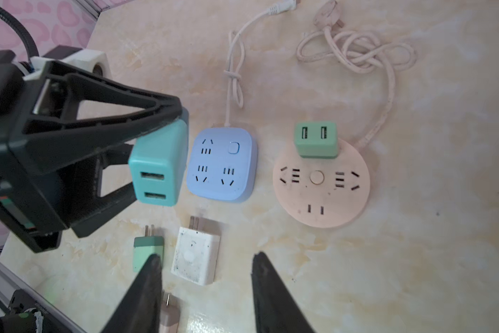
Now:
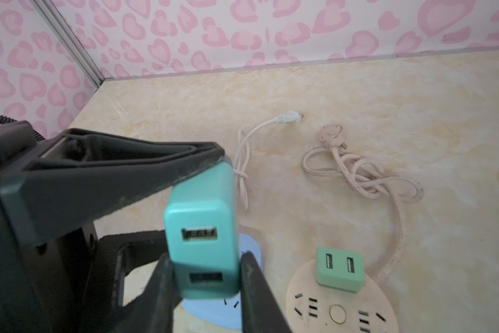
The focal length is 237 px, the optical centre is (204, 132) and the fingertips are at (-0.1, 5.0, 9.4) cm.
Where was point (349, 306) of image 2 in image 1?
[327, 170]
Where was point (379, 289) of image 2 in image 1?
[357, 152]
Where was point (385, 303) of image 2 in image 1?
[360, 162]
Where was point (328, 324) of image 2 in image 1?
[308, 186]
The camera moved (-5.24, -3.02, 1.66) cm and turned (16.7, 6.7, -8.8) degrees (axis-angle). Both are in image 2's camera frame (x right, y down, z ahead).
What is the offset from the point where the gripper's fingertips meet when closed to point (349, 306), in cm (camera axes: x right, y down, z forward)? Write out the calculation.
Same point in image 1: (327, 170)
Lens distortion: small
With the camera's turn undone = (327, 170) rotated by (-16.7, -6.7, 8.8) degrees = (291, 260)
Parallax in x = 291 − 349 = -58 px
Pixels from centre = 291 − 204 = 87 px
Depth = (focal length × move right − pixels from centre × move ahead) ÷ parallax = (237 × (-5.24) − 87 × 1.66) ÷ (-58) = (-1241.88 − 144.42) ÷ (-58) = -1386.3 ÷ (-58) = 23.9 cm
Right of the camera ≈ 14.6 cm
Down from the camera ≈ 16.5 cm
Offset = (right, down, depth) − fingertips = (14.6, 16.5, 23.9) − (-0.1, 5.0, 9.4) = (14.7, 11.5, 14.5) cm
Would the fingertips close on that exact spot? no
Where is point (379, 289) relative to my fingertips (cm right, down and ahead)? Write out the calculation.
Same point in image 1: (357, 152)
Lens distortion: small
With the camera's turn undone = (357, 152) rotated by (-16.7, -6.7, 8.8) degrees = (321, 244)
Parallax in x = 321 − 379 = -58 px
Pixels from centre = 321 − 204 = 117 px
Depth = (focal length × move right − pixels from centre × move ahead) ÷ parallax = (237 × (-5.24) − 117 × 1.66) ÷ (-58) = (-1241.88 − 194.22) ÷ (-58) = -1436.1 ÷ (-58) = 24.8 cm
Right of the camera ≈ 18.4 cm
Down from the camera ≈ 15.5 cm
Offset = (right, down, depth) − fingertips = (18.4, 15.5, 24.8) − (-0.1, 5.0, 9.4) = (18.5, 10.5, 15.4) cm
Would the fingertips close on that exact spot? no
